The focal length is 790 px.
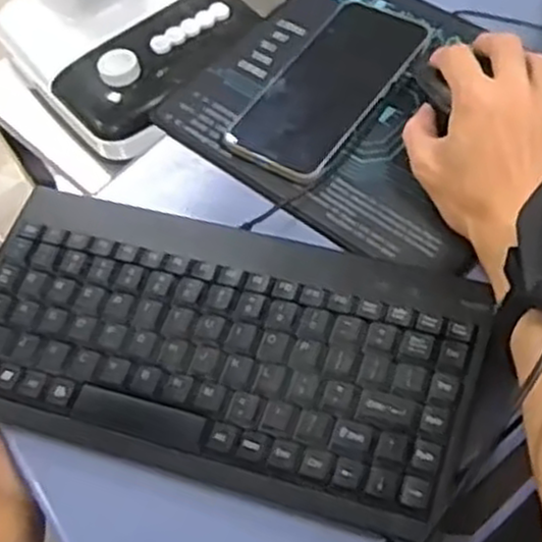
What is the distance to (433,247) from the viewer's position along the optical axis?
0.470 metres

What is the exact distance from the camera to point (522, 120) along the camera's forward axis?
17.13 inches

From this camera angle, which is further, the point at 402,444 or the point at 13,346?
the point at 13,346

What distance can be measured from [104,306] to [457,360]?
0.654 ft

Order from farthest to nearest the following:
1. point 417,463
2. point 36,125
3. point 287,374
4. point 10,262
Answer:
point 36,125, point 10,262, point 287,374, point 417,463

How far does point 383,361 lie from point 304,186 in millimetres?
144

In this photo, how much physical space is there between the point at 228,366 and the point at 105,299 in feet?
0.284

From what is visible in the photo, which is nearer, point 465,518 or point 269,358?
point 465,518

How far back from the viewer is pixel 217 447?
39.8 centimetres

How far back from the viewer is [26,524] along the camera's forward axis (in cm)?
45.4

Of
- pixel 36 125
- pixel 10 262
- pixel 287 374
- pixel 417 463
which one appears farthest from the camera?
pixel 36 125

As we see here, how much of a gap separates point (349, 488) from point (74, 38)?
0.777m

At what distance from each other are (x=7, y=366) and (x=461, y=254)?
266 millimetres

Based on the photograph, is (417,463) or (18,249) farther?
(18,249)

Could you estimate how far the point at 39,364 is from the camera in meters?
0.440

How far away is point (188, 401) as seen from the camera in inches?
16.27

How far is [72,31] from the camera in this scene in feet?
3.253

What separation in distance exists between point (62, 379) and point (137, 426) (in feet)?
0.169

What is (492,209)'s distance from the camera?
1.439 feet

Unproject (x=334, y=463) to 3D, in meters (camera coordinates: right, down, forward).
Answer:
(0.031, 0.095, 0.384)

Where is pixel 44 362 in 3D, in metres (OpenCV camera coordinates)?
(-0.124, 0.050, 0.440)

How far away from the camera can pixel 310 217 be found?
1.615ft

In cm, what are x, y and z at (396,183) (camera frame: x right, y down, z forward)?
(8.0, -5.5, 50.0)
